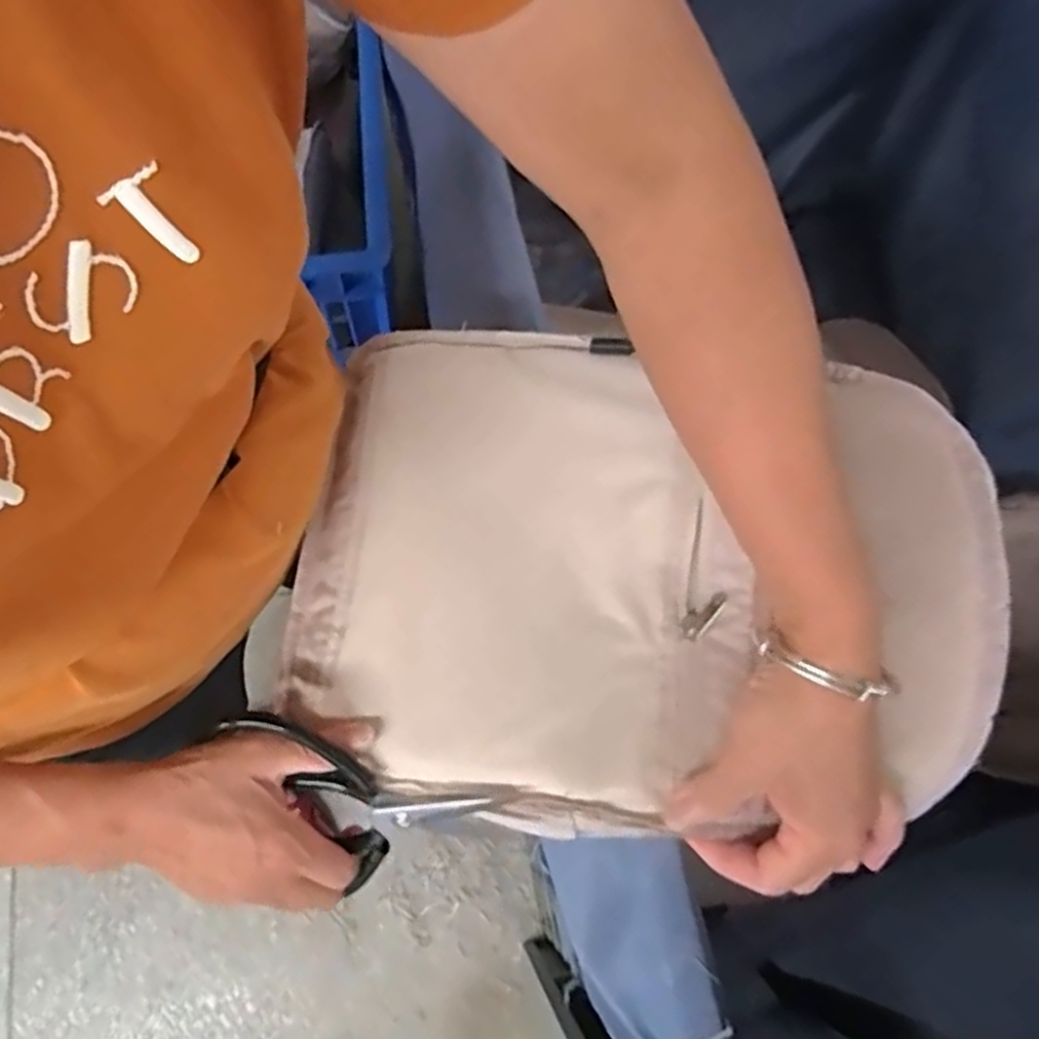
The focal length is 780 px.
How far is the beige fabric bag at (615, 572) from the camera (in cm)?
44.3
